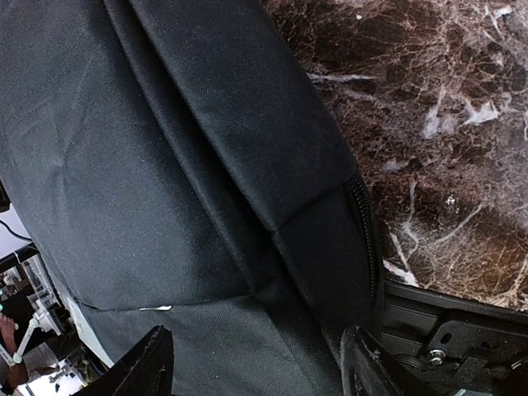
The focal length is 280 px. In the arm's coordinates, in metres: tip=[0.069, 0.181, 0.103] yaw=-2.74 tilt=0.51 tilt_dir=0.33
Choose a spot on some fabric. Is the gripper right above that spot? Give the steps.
Fabric: pixel (178, 168)
Going straight down, the gripper lands at: (275, 317)
Error right in the picture ≈ -0.039 m
Error up in the picture ≈ 0.056 m
Picture right, in the arm's axes = (cos(yaw), sin(yaw)) = (cos(-2.74), sin(-2.74)) = (-0.920, -0.391)
Picture up, in the arm's axes = (-sin(yaw), cos(yaw)) = (0.391, -0.920)
Move = error right × picture right + error up × picture up = -0.039 × (-0.920, -0.391) + 0.056 × (0.391, -0.920) = (0.058, -0.036) m
New position = tip + move = (0.069, 0.181) + (0.058, -0.036) = (0.127, 0.145) m
Distance to move = √(0.058² + (-0.036)²) = 0.068 m
Lined up (within 0.02 m)? 0.068 ≥ 0.02, so no
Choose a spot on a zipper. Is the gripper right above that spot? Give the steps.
Zipper: pixel (358, 189)
Going straight down, the gripper lands at: (275, 317)
Error right in the picture ≈ 0.017 m
Error up in the picture ≈ 0.042 m
Picture right, in the arm's axes = (cos(yaw), sin(yaw)) = (cos(-2.74), sin(-2.74)) = (-0.920, -0.391)
Picture up, in the arm's axes = (-sin(yaw), cos(yaw)) = (0.391, -0.920)
Move = error right × picture right + error up × picture up = 0.017 × (-0.920, -0.391) + 0.042 × (0.391, -0.920) = (0.001, -0.045) m
New position = tip + move = (0.069, 0.181) + (0.001, -0.045) = (0.070, 0.136) m
Distance to move = √(0.001² + (-0.045)²) = 0.045 m
Lined up (within 0.02 m)? 0.045 ≥ 0.02, so no
